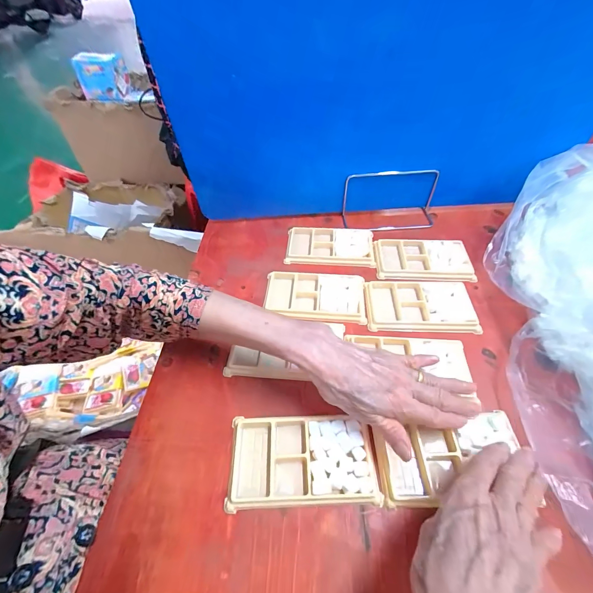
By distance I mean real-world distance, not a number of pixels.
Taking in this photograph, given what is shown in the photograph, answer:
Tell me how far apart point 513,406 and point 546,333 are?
97mm

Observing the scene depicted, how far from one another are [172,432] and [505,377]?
0.36 meters

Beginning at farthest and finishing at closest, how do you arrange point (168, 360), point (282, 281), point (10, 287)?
1. point (282, 281)
2. point (168, 360)
3. point (10, 287)

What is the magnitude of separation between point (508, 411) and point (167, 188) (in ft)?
4.59

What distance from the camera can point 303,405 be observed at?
0.32m

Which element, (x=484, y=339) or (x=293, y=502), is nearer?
(x=293, y=502)

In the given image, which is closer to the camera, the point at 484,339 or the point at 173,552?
the point at 173,552

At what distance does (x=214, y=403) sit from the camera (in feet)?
1.07

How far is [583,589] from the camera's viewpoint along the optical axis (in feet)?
0.75

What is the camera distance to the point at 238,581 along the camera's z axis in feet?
0.77

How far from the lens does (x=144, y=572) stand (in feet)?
0.79

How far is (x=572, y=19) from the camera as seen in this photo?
30.6 cm

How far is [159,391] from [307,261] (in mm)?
265

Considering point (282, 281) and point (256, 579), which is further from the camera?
point (282, 281)

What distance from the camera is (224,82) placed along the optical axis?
12.81 inches

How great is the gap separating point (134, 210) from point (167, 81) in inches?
33.67

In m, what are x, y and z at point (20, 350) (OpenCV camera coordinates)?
(-0.207, 0.041, 0.224)

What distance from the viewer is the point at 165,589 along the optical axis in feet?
0.77

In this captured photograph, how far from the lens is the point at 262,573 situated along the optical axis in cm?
23.8

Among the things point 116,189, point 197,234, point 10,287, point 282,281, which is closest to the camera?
point 10,287

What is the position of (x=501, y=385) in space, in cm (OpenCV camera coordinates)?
(22.4, 9.7, 32.6)

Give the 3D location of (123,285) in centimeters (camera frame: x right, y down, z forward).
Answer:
(-16.1, -1.0, 27.9)

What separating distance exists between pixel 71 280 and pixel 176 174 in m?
1.19
